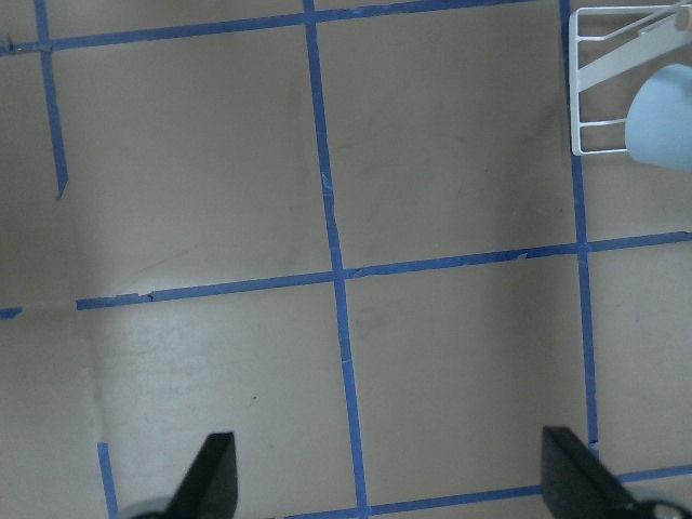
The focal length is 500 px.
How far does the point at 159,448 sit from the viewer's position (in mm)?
489

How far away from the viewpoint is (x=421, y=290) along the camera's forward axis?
483 mm

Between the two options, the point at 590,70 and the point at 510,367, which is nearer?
the point at 590,70

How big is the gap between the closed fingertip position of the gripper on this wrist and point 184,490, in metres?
0.067

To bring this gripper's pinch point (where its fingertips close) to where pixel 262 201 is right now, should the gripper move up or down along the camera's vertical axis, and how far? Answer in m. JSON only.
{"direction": "up", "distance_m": 0.112}

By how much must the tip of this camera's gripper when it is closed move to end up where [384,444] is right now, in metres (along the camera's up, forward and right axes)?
(-0.125, 0.336, 0.024)

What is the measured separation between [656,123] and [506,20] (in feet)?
0.577

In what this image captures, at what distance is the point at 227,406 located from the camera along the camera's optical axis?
0.487 m

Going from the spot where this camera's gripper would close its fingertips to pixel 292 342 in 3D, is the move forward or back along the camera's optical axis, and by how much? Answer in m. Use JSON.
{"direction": "forward", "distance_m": 0.323}

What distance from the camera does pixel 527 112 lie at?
1.547 ft

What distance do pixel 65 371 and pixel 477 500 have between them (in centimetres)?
42.2

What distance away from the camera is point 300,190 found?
1.545 feet

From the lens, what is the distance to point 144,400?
1.587 feet

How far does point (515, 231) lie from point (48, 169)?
439 mm

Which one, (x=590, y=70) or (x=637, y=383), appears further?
(x=637, y=383)

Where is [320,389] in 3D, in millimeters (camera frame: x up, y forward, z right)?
(-127, 489, -27)

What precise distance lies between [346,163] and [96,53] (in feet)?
0.808

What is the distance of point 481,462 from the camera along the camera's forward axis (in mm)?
501

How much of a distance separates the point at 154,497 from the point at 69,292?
0.710 ft

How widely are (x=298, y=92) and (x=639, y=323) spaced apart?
0.397 meters

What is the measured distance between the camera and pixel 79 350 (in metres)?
0.477

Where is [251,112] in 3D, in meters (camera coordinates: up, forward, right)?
(0.135, 0.463, -0.089)

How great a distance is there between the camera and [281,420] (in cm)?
49.0

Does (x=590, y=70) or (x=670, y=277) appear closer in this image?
(x=590, y=70)

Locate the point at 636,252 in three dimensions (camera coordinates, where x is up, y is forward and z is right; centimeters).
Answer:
(0.7, 48.7, 27.9)
